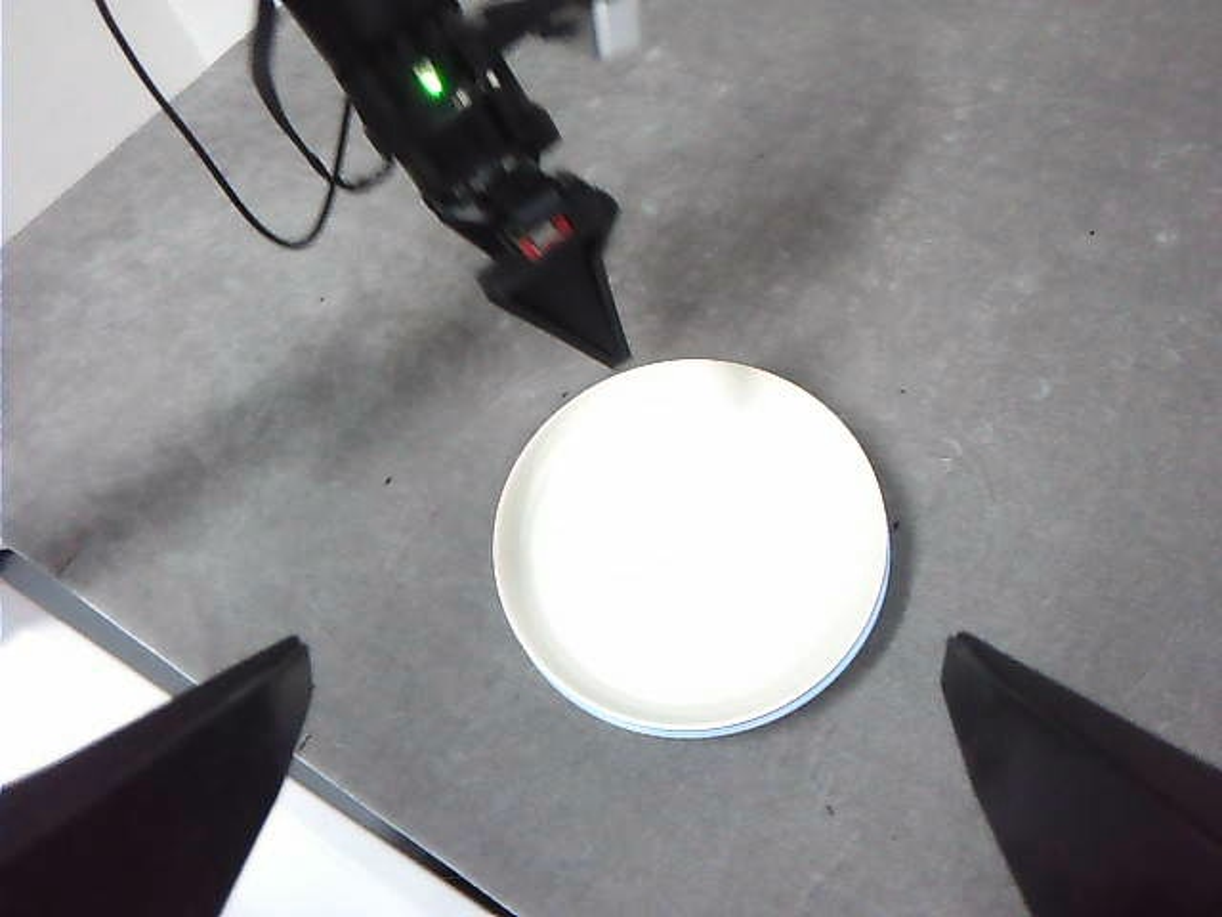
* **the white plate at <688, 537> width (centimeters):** 20.7
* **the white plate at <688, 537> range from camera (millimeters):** 466
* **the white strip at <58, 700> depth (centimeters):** 49.0
